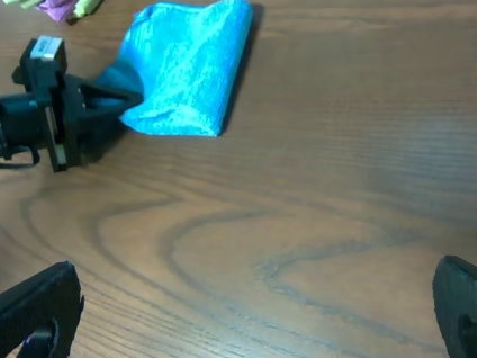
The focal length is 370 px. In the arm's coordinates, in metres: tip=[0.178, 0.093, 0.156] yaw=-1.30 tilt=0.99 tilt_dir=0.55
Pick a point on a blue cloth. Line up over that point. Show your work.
Blue cloth: at (176, 64)
Going straight down, the gripper lands at: (353, 327)
Error right in the picture ≈ -0.141 m
Error up in the picture ≈ 0.244 m
Picture right, in the arm's axes = (cos(yaw), sin(yaw)) = (cos(-1.30), sin(-1.30)) = (0.267, -0.964)
Picture up, in the arm's axes = (-sin(yaw), cos(yaw)) = (0.964, 0.267)
Move = error right · picture right + error up · picture up = -0.141 · (0.267, -0.964) + 0.244 · (0.964, 0.267) = (0.198, 0.201) m
Target = tip + move = (0.178, 0.093) + (0.198, 0.201) = (0.376, 0.294) m
Length of the move = √(0.198² + 0.201²) = 0.282 m
Lined up already (within 0.02 m)? 0.282 ≥ 0.02, so no
